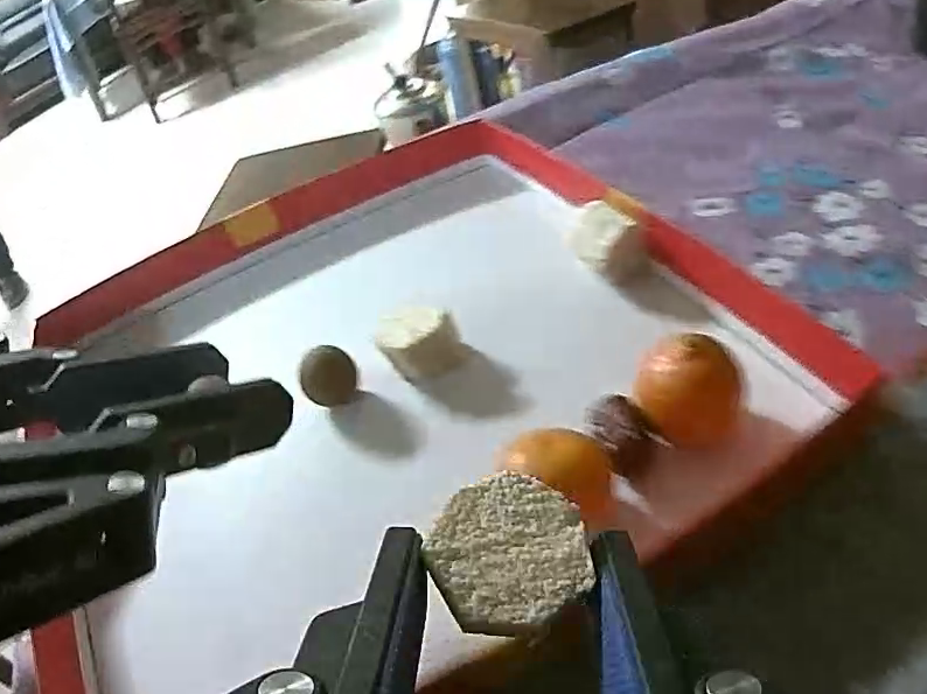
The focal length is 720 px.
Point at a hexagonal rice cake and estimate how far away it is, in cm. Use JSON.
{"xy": [509, 554], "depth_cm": 11.3}
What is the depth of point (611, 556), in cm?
10.8
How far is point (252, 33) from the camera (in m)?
3.231
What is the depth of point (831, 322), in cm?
26.0
